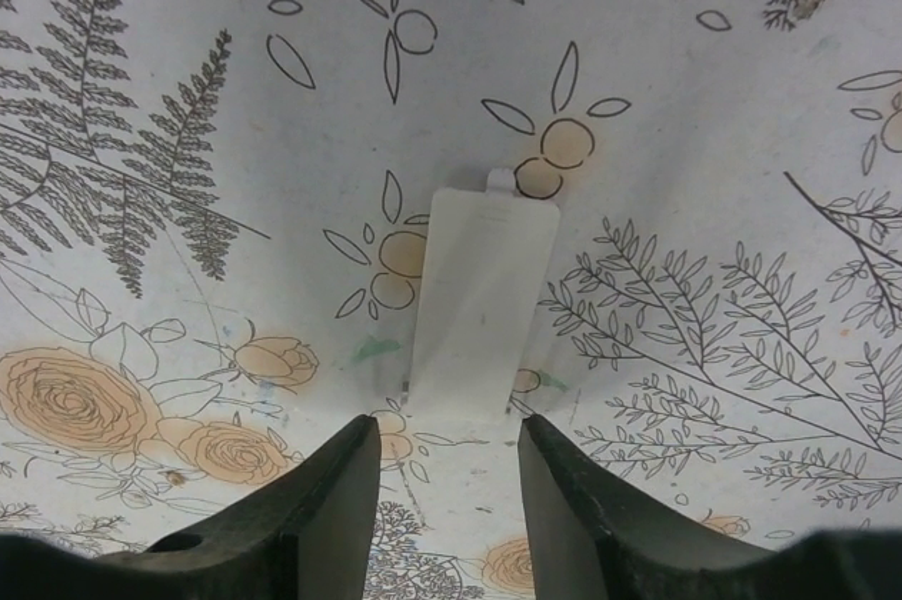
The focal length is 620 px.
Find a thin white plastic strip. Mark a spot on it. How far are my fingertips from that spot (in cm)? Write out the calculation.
Where the fingertips would meet: at (448, 426), depth: about 14.9 cm
Thin white plastic strip: at (493, 229), depth: about 12.0 cm
Forward = object depth - fingertip depth = 12.0 - 14.9 = -2.9 cm
Right of the fingertips: about 0.9 cm
Down from the fingertips: about -4.2 cm
Distance = sqrt(forward^2 + right^2 + down^2) = sqrt((-2.9)^2 + 0.9^2 + (-4.2)^2) = 5.2 cm
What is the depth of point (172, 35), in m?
0.097
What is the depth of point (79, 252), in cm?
12.5
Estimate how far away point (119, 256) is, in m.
0.125
